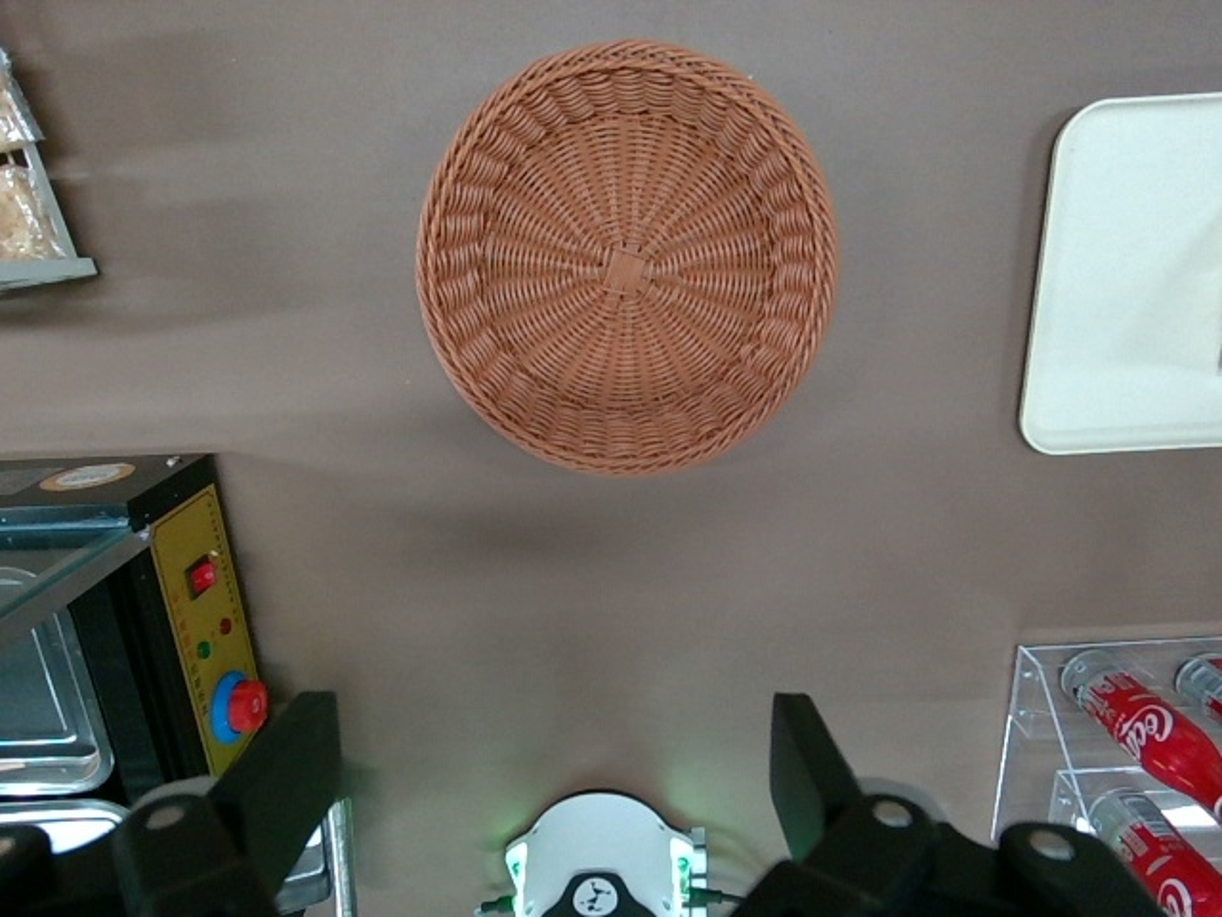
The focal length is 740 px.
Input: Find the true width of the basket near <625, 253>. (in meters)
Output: 0.287 m wide.
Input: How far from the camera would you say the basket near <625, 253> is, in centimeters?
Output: About 54.9 cm from the camera.
